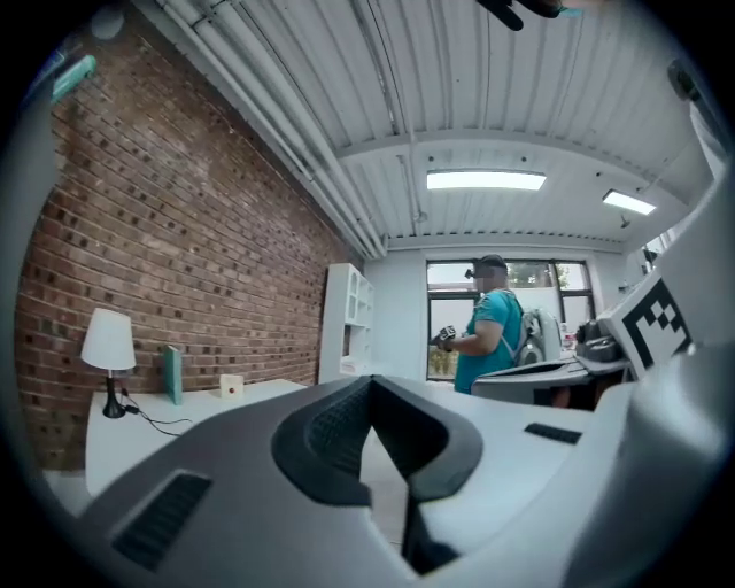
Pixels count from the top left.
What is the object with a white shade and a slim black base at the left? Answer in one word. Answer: Lamp
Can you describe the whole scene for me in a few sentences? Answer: This is a wide fisheye view of a bright room with a brick wall on the left, a white corrugated ceiling with pipes, and windows at the back. A person wearing a cap and something strapped to their head stands near the windows, beside a table with items on it. Dark gripper jaws fill the lower foreground, and a white table along the brick wall holds a few small objects.
The spot at (458, 237) is further than the spot at (302, 377) by how much? Give it in m. Answer: 1.07
How far is the spot at (458, 237) away from the fluorescent strip light near (484, 180)? Give it in m. Answer: 1.43
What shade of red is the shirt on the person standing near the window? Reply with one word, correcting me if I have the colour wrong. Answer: Teal
The spot at (464, 267) further away than the fluorescent strip light near (484, 180)? (Y/N) Answer: Y
